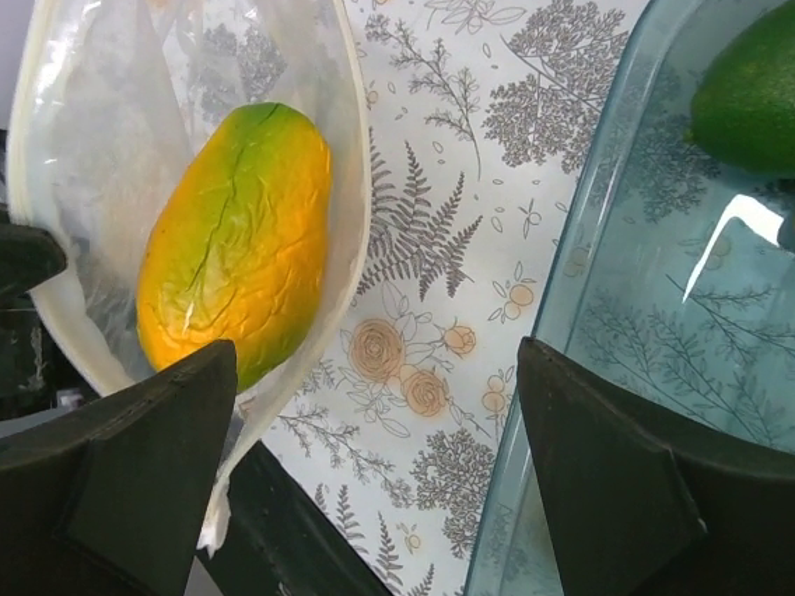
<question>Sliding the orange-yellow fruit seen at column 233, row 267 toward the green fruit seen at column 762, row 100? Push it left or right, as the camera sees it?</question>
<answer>right</answer>
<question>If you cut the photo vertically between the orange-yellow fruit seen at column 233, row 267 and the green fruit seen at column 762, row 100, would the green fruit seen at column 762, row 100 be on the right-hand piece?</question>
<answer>yes</answer>
